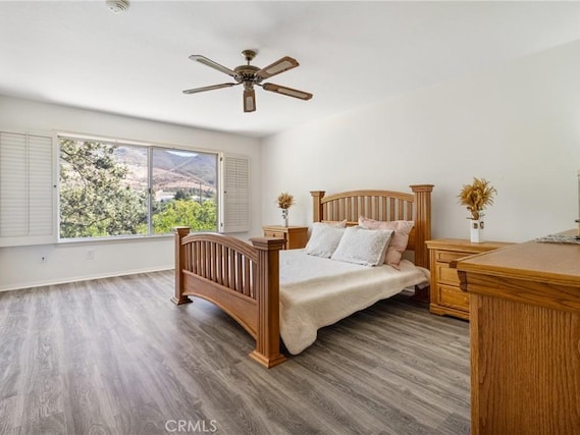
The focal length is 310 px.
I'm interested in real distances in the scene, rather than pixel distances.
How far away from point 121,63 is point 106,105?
5.02 ft

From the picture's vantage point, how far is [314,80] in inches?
138

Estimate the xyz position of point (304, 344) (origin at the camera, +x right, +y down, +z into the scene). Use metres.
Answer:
(0.10, 0.94, 2.28)

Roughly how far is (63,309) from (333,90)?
3.92 m

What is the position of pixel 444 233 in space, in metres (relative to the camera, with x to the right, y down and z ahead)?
(1.82, 0.19, 3.66)

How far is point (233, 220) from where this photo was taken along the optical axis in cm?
613

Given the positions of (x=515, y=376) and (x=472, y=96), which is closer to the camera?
(x=515, y=376)

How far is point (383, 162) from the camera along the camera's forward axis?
423 centimetres

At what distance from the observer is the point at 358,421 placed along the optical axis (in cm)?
160

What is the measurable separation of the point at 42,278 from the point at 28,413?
10.8ft

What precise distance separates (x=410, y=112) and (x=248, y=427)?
3.78 m

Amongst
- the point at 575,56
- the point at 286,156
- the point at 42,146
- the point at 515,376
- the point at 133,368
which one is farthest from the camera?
the point at 286,156

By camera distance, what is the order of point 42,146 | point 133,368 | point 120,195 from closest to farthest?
point 133,368 < point 42,146 < point 120,195

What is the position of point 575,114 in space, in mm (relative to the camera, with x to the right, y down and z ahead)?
(2533, -914, 2785)

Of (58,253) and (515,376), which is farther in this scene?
(58,253)

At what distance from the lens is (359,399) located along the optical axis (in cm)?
177

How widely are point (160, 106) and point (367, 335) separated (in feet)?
12.9

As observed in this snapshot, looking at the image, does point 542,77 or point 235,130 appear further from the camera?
point 235,130

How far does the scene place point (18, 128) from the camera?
397 centimetres

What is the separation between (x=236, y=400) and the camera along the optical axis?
1.75 meters

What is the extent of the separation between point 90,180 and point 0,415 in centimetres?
381

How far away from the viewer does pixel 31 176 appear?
4.06m

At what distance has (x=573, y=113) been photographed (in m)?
2.79
